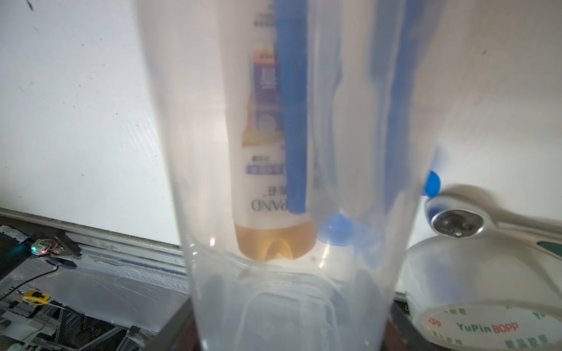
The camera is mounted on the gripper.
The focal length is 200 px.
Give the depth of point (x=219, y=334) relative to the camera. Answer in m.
Around 0.087 m.

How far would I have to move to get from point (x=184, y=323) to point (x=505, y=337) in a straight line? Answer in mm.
approx 238 mm

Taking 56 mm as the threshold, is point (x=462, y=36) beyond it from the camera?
yes

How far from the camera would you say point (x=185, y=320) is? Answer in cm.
About 6.5 cm from the camera.

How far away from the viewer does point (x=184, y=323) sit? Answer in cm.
It's 6.4 cm away.

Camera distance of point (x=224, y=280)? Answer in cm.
Looks like 19.6 cm.

